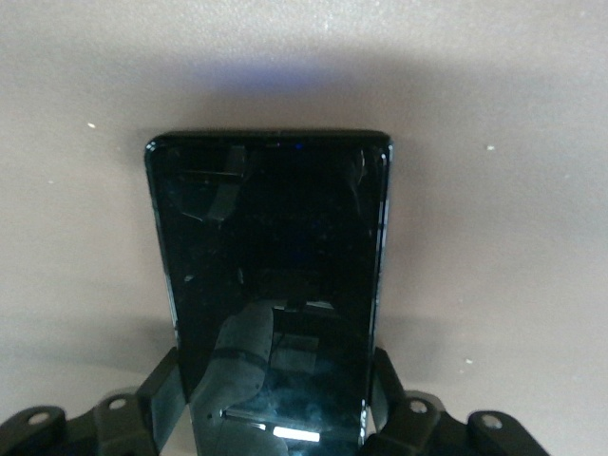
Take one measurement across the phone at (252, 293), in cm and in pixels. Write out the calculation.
Real span ≈ 6.8 cm
Opposite edges: (169, 293), (377, 293)
Span in pixels = 377 − 169 = 208 px
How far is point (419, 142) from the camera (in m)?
0.11
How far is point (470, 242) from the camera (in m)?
0.12
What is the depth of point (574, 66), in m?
0.10
